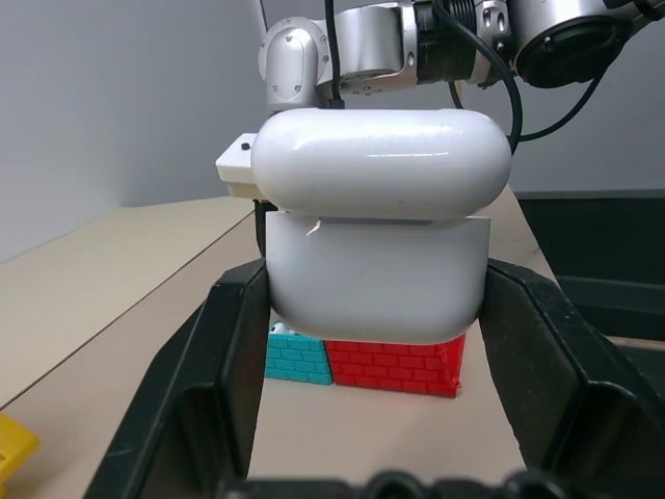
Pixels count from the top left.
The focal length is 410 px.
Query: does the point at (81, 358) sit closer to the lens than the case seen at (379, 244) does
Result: no
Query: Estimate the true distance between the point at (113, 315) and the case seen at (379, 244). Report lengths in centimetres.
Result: 37.0 centimetres
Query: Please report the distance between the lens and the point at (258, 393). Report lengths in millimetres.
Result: 83 millimetres
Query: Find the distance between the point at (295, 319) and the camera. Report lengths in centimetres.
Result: 9.3 centimetres
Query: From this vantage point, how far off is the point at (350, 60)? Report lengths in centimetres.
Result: 28.4 centimetres
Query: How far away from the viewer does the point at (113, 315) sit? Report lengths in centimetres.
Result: 38.0 centimetres
